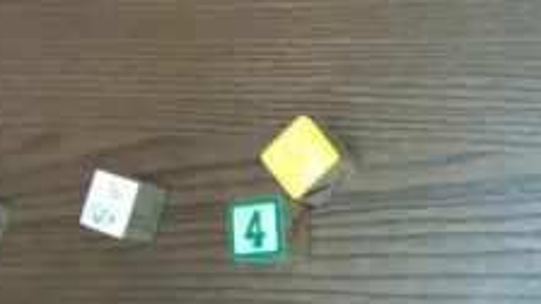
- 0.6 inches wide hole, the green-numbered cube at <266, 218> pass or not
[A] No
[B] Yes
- A
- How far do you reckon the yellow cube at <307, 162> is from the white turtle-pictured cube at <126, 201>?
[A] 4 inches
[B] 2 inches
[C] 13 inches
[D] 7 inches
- A
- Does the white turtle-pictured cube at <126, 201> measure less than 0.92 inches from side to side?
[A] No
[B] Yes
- A
